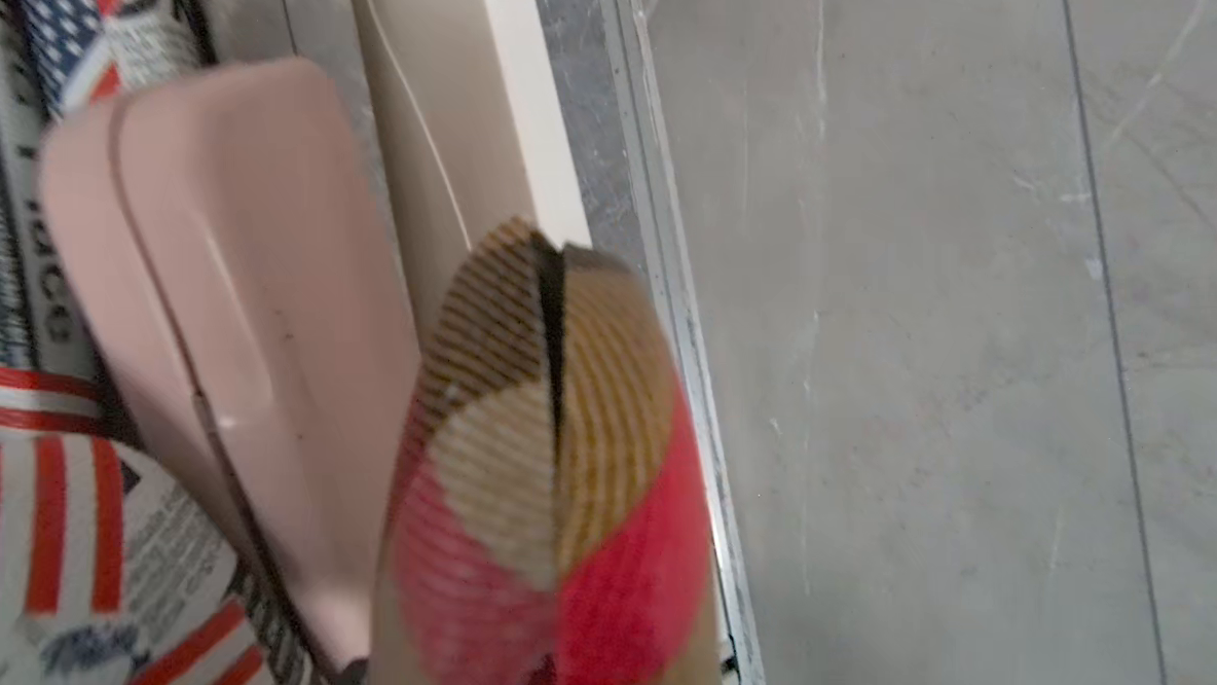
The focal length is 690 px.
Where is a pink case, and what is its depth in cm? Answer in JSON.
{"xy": [212, 216], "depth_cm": 10.9}
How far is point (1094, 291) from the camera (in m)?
0.270
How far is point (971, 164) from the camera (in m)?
0.301
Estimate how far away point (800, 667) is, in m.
0.441
